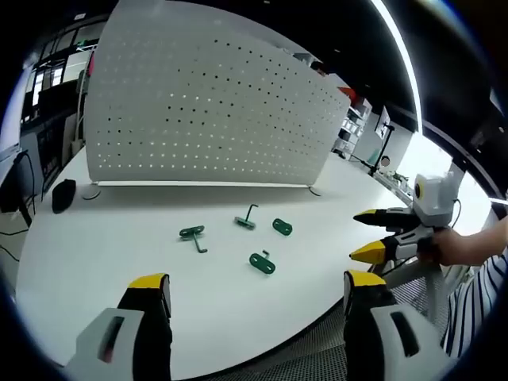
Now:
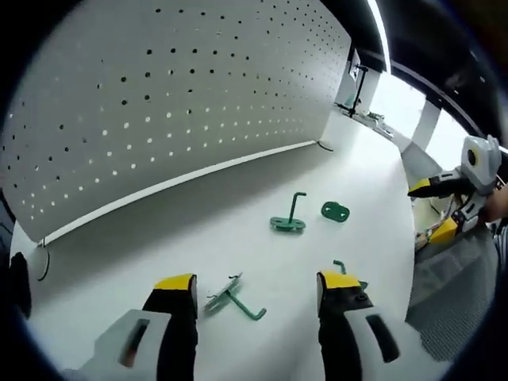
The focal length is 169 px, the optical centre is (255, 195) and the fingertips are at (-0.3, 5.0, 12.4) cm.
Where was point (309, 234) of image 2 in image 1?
[258, 233]
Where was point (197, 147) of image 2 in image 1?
[210, 167]
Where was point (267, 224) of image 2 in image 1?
[233, 219]
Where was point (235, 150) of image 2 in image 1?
[235, 176]
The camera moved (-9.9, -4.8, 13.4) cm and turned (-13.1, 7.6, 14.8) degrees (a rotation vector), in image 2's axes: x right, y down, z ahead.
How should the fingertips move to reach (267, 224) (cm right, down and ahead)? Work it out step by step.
Same point in image 1: (233, 219)
Lens distortion: small
With the camera's turn undone = (233, 219) rotated by (13.1, -7.6, -14.8) degrees = (212, 188)
Shift in x = 212 − 267 = -55 px
Pixels from centre = 212 − 255 = -43 px
Depth = (focal length × move right − pixels from centre × move ahead) / shift = (169 × (-9.9) − (-43) × 13.4) / (-55) = (-1673.1 − (-576.2)) / (-55) = -1096.9 / (-55) = 19.9 cm
Right of the camera = (x − centre x) × depth / focal length = (267 − 255) × 19.9 / 169 = 1.4 cm
Down from the camera = (y − centre y) × depth / focal length = (224 − 195) × 19.9 / 169 = 3.4 cm
From the fingertips = (right, down, depth) − fingertips = (1.4, 3.4, 19.9) − (-0.3, 5.0, 12.4) = (1.7, -1.6, 7.5) cm
Would closing now pinch that exact spot? no
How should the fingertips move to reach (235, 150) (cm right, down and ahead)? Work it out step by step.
Same point in image 1: (235, 176)
Lens distortion: small
With the camera's turn undone = (235, 176) rotated by (13.1, -7.6, -14.8) degrees = (200, 144)
Shift in x = 200 − 235 = -35 px
Pixels from centre = 200 − 255 = -55 px
Depth = (focal length × move right − pixels from centre × move ahead) / shift = (169 × (-9.9) − (-55) × 13.4) / (-35) = (-1673.1 − (-737)) / (-35) = -936.1 / (-35) = 26.7 cm
Right of the camera ≈ -3.3 cm
Down from the camera ≈ -7.4 cm
From the fingertips = (right, down, depth) − fingertips = (-3.3, -7.4, 26.7) − (-0.3, 5.0, 12.4) = (-3.0, -12.4, 14.3) cm
Would closing now pinch that exact spot? no
